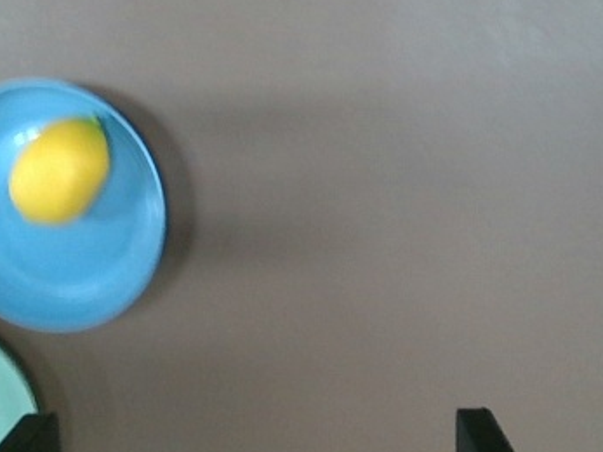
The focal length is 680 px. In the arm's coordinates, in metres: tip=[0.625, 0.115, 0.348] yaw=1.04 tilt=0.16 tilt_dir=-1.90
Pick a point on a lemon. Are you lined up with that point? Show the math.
Lemon: pixel (59, 172)
Where the gripper would land: (361, 183)
Gap right in the picture ~ -0.216 m
Gap up in the picture ~ 0.014 m
Picture right, in the arm's axes = (cos(yaw), sin(yaw)) = (cos(1.04), sin(1.04)) = (0.506, 0.862)
Picture up, in the arm's axes = (-sin(yaw), cos(yaw)) = (-0.862, 0.506)
Move = gap right * picture right + gap up * picture up = -0.216 * (0.506, 0.862) + 0.014 * (-0.862, 0.506) = (-0.121, -0.179) m
Target = tip + move = (0.625, 0.115) + (-0.121, -0.179) = (0.504, -0.064) m
Length of the move = sqrt((-0.121)**2 + (-0.179)**2) = 0.216 m
Lined up (within 0.02 m)? 0.216 >= 0.02, so no
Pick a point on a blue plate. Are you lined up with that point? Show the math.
Blue plate: pixel (66, 277)
Where the gripper would land: (361, 183)
Gap right in the picture ~ -0.243 m
Gap up in the picture ~ -0.082 m
Picture right, in the arm's axes = (cos(yaw), sin(yaw)) = (cos(1.04), sin(1.04)) = (0.506, 0.862)
Picture up, in the arm's axes = (-sin(yaw), cos(yaw)) = (-0.862, 0.506)
Move = gap right * picture right + gap up * picture up = -0.243 * (0.506, 0.862) + (-0.082) * (-0.862, 0.506) = (-0.052, -0.251) m
Target = tip + move = (0.625, 0.115) + (-0.052, -0.251) = (0.573, -0.136) m
Length of the move = sqrt((-0.052)**2 + (-0.251)**2) = 0.256 m
Lined up (within 0.02 m)? 0.256 >= 0.02, so no
